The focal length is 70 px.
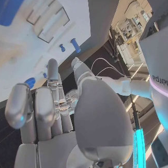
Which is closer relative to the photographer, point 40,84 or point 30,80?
point 30,80

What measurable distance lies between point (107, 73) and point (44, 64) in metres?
0.65

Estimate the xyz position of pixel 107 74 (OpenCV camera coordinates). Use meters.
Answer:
(0.261, -0.087, 0.747)

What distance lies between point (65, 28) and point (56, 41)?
0.140 ft

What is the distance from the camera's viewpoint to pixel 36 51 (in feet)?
0.51

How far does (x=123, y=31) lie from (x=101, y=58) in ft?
11.39

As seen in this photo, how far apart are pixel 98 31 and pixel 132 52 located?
11.734 ft

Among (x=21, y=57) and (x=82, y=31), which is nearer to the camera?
(x=21, y=57)

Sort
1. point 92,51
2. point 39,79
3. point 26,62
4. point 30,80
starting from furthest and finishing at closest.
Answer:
1. point 92,51
2. point 39,79
3. point 30,80
4. point 26,62

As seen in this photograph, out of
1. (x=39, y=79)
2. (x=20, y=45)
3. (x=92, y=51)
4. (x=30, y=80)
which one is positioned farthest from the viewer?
(x=92, y=51)

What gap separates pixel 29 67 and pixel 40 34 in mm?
120

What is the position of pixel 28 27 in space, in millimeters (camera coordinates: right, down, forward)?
(-99, -89, 88)

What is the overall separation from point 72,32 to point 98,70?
58.6cm

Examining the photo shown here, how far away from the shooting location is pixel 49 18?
0.320 ft

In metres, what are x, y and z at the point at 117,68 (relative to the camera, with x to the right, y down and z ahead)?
(0.365, -0.139, 0.727)

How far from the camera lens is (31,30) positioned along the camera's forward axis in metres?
0.10

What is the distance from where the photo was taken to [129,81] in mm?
474

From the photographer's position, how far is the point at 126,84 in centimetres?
47.6

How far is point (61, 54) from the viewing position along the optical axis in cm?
27.3

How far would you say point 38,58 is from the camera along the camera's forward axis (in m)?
0.18

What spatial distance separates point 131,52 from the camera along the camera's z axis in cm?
293.7

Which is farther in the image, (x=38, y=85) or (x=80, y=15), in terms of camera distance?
(x=38, y=85)

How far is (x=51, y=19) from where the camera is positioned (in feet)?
0.33
